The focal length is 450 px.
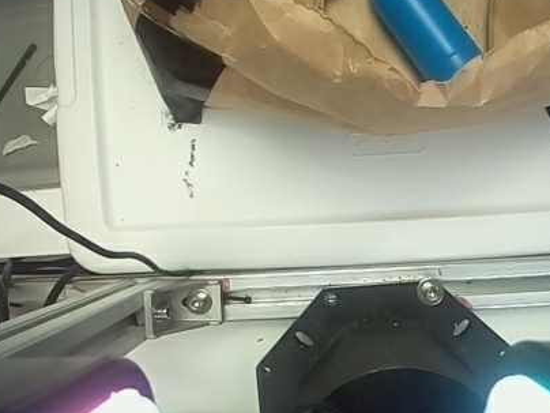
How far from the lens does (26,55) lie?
333 millimetres

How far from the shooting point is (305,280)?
0.28m

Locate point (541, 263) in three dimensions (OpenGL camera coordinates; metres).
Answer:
(0.165, -0.035, -0.264)

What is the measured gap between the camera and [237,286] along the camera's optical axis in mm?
287

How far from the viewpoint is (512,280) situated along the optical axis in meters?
0.27

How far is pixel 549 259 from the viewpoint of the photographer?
26.4 centimetres

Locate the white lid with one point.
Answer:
(385, 187)

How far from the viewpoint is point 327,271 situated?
28.1cm

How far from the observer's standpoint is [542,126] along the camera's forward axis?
0.878ft

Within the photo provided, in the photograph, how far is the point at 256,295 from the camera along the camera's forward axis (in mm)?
287

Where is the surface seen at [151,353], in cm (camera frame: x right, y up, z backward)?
(-8.3, -9.8, -30.1)
